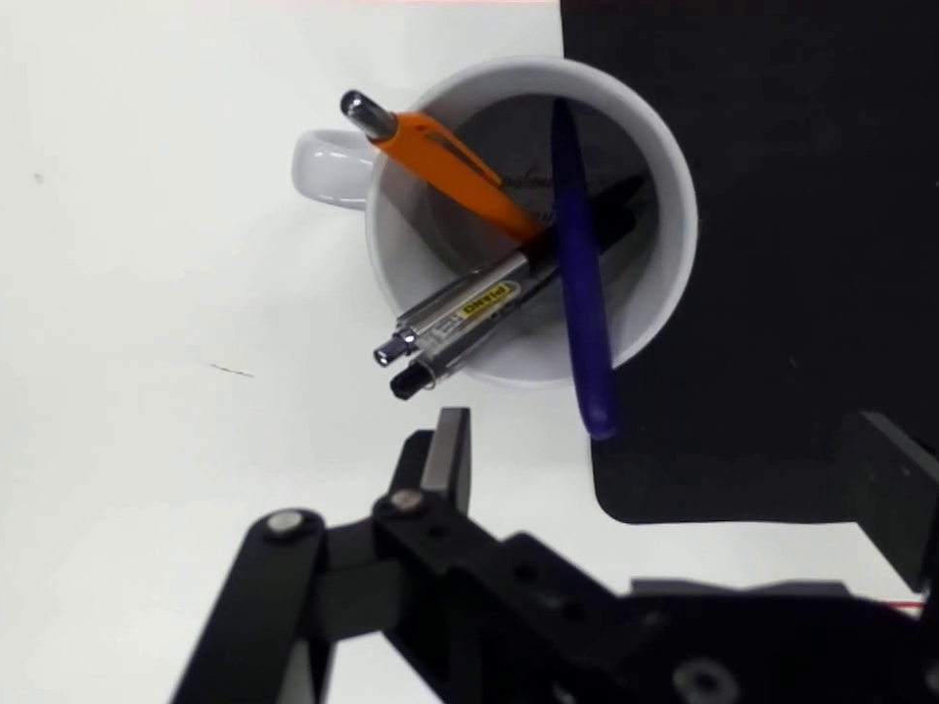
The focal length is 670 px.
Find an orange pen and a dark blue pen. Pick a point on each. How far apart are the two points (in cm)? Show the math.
Orange pen: at (456, 171), depth ≈ 18.1 cm
Dark blue pen: at (585, 304), depth ≈ 18.4 cm
Gap in the image plane ≈ 5.0 cm
Depth gap = 18.4 - 18.1 = 0.3 cm
Distance = √(gap in the image plane² + depth gap²) = √(5.0² + 0.3²) = 5.0 cm
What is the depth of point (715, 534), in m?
0.31
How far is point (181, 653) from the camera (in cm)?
36.3
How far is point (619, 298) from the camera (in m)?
0.21
